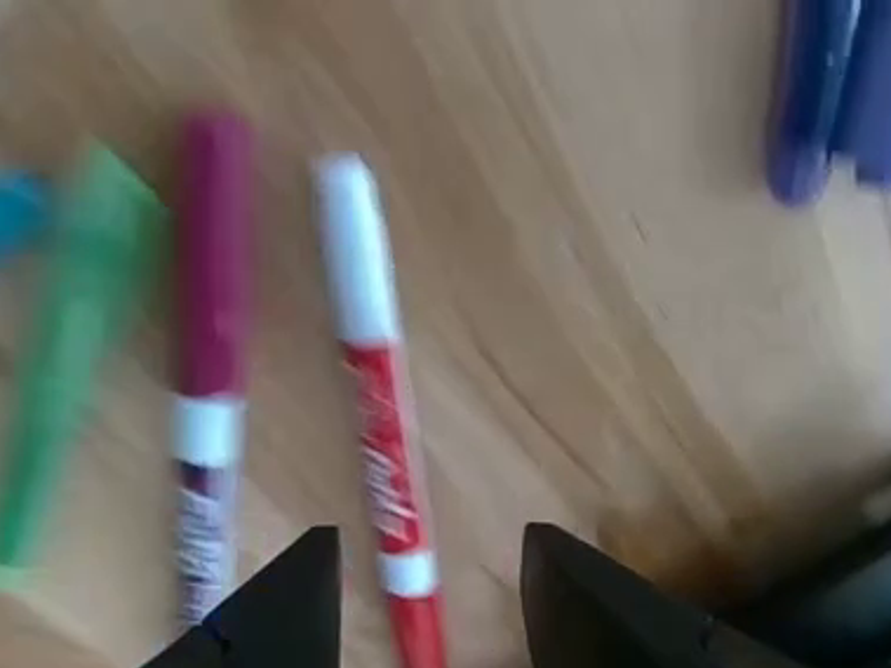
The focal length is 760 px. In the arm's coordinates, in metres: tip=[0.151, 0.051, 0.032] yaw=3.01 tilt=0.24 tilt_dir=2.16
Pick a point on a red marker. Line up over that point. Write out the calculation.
Red marker: pixel (382, 481)
Where the gripper would land: (382, 407)
Gap right in the image ≈ 0.001 m
Gap up in the image ≈ -0.018 m
Image right, in the arm's axes = (cos(yaw), sin(yaw)) = (cos(3.01), sin(3.01)) = (-0.991, 0.131)
Image up, in the arm's axes = (-sin(yaw), cos(yaw)) = (-0.131, -0.991)
Move = gap right * image right + gap up * image up = 0.001 * (-0.991, 0.131) + (-0.018) * (-0.131, -0.991) = (0.001, 0.018) m
Goal = tip + move = (0.151, 0.051) + (0.001, 0.018) = (0.152, 0.069) m
Length of the move = sqrt(0.001^2 + 0.018^2) = 0.018 m
Lined up to begin with (within 0.02 m)? 0.018 < 0.02, so yes
